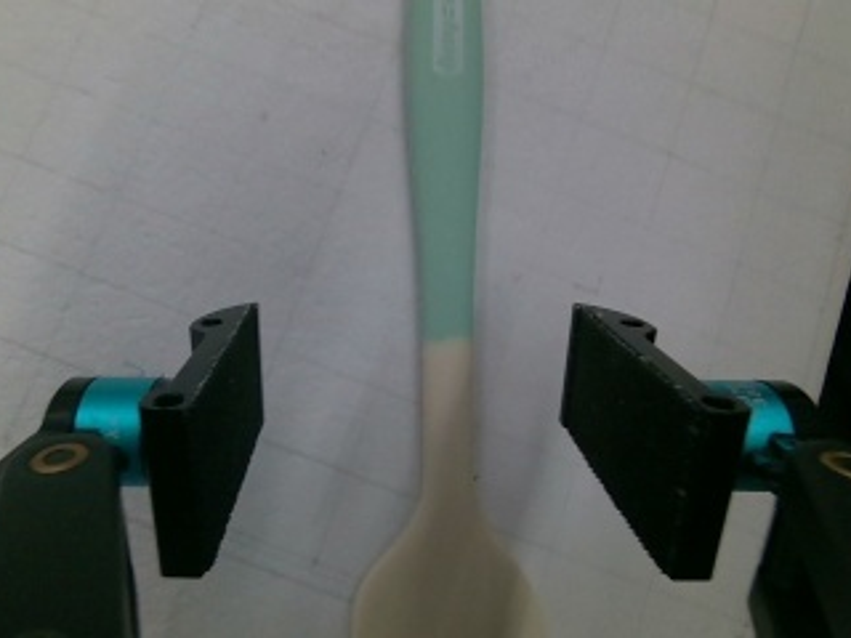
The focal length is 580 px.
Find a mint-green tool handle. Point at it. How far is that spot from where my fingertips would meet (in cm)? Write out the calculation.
Where the fingertips would meet: at (408, 357), depth ≈ 11.4 cm
Mint-green tool handle: at (442, 43), depth ≈ 14.1 cm
Ahead = object depth - fingertip depth = 14.1 - 11.4 = 2.7 cm
Right of the fingertips ≈ 1.1 cm
Down from the fingertips ≈ -7.5 cm
Distance = √(ahead² + right² + down²) = √(2.7² + 1.1² + (-7.5)²) = 8.0 cm
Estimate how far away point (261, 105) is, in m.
0.136
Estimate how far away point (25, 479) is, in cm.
6.2
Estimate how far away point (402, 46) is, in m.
0.141
